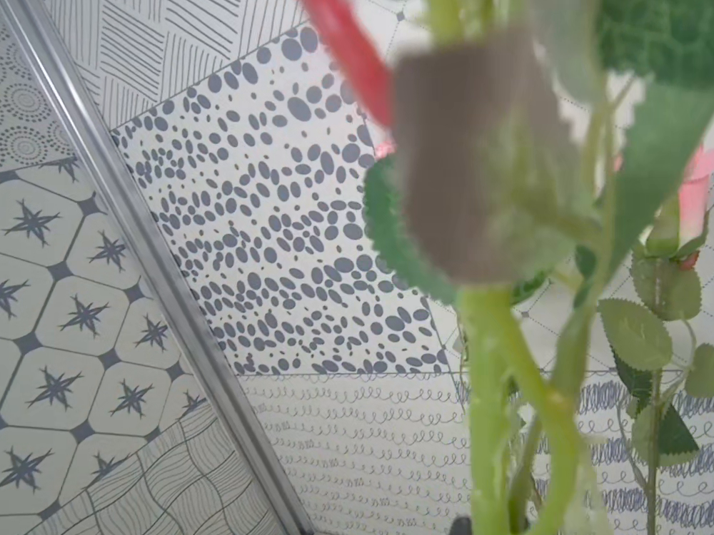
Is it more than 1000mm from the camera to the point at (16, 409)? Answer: No
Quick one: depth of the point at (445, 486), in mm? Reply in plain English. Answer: Roughly 571mm from the viewpoint.
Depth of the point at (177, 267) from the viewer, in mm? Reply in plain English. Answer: 728mm from the camera.
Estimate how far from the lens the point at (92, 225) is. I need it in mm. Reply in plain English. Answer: About 694mm from the camera.
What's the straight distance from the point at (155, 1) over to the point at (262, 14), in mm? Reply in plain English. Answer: Best guess: 144mm.
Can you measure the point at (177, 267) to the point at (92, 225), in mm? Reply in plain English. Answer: roughly 102mm
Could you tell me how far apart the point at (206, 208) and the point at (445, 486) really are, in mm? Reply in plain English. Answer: Somewhere around 422mm.
